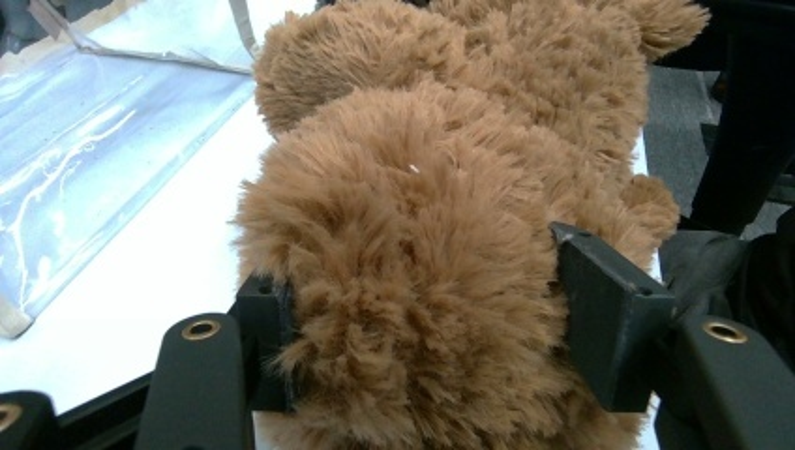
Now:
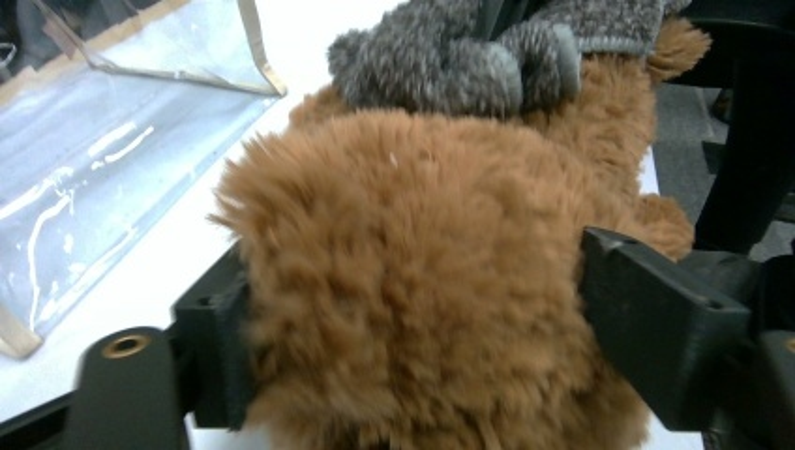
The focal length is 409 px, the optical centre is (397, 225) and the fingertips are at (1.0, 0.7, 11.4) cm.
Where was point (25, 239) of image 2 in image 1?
[13, 221]
